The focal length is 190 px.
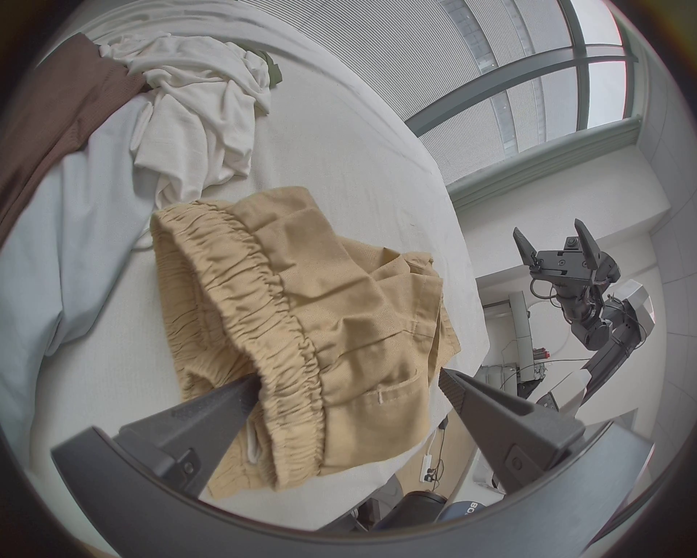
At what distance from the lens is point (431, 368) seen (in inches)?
8.27

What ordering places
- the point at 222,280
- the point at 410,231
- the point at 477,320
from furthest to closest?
the point at 477,320
the point at 410,231
the point at 222,280

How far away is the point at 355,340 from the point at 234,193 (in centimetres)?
16.4

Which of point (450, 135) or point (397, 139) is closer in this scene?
point (397, 139)

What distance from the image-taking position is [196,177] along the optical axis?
10.7 centimetres

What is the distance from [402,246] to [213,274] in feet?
1.097

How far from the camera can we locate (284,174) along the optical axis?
0.635 ft

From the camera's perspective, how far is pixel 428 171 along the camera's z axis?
2.738 feet

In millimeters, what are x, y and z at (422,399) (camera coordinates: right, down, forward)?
(42, 69, 93)

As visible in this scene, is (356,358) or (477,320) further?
(477,320)

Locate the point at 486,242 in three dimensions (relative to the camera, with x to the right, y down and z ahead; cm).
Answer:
(141.4, -38.2, 164.6)

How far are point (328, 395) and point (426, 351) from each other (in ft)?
0.394

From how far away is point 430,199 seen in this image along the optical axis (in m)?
0.636

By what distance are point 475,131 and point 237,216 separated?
1.761 m

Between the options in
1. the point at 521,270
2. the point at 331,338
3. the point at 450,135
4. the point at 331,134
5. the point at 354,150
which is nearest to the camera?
the point at 331,338

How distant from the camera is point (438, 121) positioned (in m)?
0.983

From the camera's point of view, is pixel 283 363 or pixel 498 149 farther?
pixel 498 149

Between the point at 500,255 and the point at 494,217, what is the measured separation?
0.395 m

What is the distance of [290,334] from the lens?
80 mm

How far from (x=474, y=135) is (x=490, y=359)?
99.14 inches

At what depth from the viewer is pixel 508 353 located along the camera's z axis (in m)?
1.834

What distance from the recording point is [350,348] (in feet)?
0.302

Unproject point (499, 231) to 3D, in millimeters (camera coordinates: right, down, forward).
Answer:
(1521, -482, 1550)
